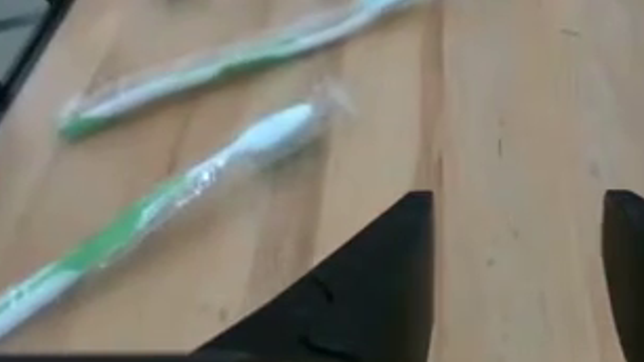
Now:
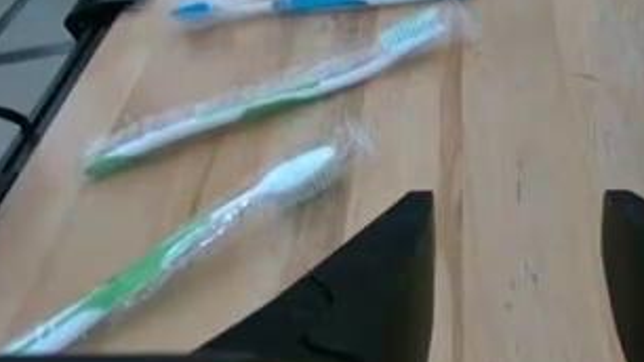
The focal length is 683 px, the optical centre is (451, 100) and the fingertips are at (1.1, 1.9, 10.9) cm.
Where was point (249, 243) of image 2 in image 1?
[227, 202]
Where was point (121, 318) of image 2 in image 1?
[95, 279]
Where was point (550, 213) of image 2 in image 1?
[532, 169]
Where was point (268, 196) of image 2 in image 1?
[246, 155]
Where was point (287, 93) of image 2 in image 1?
[264, 51]
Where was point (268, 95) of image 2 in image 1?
[245, 53]
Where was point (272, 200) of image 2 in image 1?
[250, 159]
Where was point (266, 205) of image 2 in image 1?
[243, 163]
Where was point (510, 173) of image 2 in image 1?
[492, 131]
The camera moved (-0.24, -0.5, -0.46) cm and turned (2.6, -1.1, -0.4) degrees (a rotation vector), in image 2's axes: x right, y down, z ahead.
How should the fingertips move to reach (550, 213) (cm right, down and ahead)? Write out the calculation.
Match in image 1: (532, 169)
Lens distortion: small
Corrected for the turn = (532, 169) rotated by (-2.6, 1.1, 0.4) degrees = (545, 201)
Disparity in y = 201 − 213 = -12 px
Pixels from centre = 201 − 100 = 101 px
Depth = (focal length × move down − pixels from centre × move ahead) ÷ disparity = (683 × (-0.5) − 101 × (-0.46)) ÷ (-12) = (-341.5 − (-46.46)) ÷ (-12) = -295.04 ÷ (-12) = 24.6 cm
Right of the camera = (x − centre x) × depth ÷ focal length = (550 − 451) × 24.6 ÷ 683 = 3.6 cm
Down from the camera = (y − centre y) × depth ÷ focal length = (213 − 100) × 24.6 ÷ 683 = 4.1 cm
Offset = (right, down, depth) − fingertips = (3.6, 4.1, 24.6) − (1.1, 1.9, 10.9) = (2.5, 2.2, 13.7) cm
Between the fingers? no
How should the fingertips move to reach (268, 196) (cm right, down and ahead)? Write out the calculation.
Match in image 1: (246, 155)
Lens distortion: small
Corrected for the turn = (246, 155) rotated by (-2.6, 1.1, 0.4) degrees = (259, 185)
Disparity in y = 185 − 196 = -11 px
Pixels from centre = 185 − 100 = 85 px
Depth = (focal length × move down − pixels from centre × move ahead) ÷ disparity = (683 × (-0.5) − 85 × (-0.46)) ÷ (-11) = (-341.5 − (-39.1)) ÷ (-11) = -302.4 ÷ (-11) = 27.5 cm
Right of the camera = (x − centre x) × depth ÷ focal length = (268 − 451) × 27.5 ÷ 683 = -7.4 cm
Down from the camera = (y − centre y) × depth ÷ focal length = (196 − 100) × 27.5 ÷ 683 = 3.9 cm
Offset = (right, down, depth) − fingertips = (-7.4, 3.9, 27.5) − (1.1, 1.9, 10.9) = (-8.5, 2.0, 16.6) cm
Between the fingers? no
